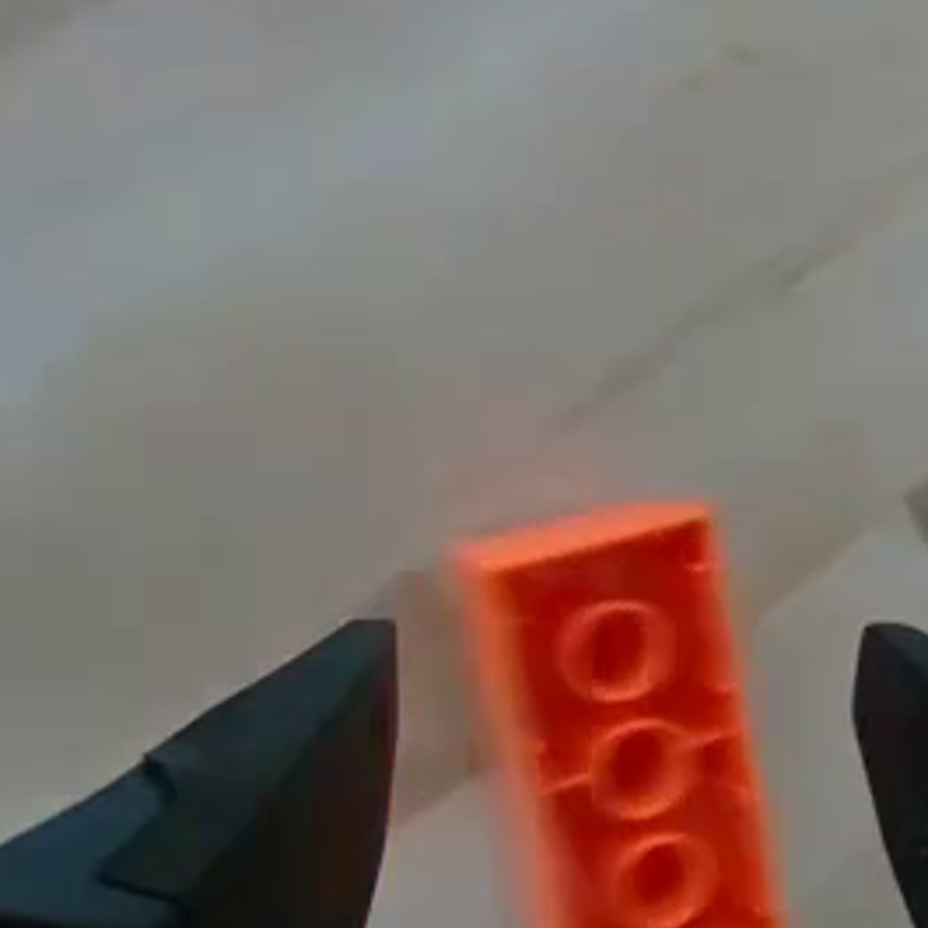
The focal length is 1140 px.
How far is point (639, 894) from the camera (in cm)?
14.8
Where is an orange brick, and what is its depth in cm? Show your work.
Pixel: (621, 772)
Endpoints: (513, 793), (751, 735)
Size in the image = √((751 - 513)² + (793 - 735)²) = 245 px
Physical size ≈ 3.2 cm
Depth = focal length × physical size / size in the image = 1140 × 3.2 / 245 = 14.9 cm
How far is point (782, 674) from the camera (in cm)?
17.6
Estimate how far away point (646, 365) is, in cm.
16.5
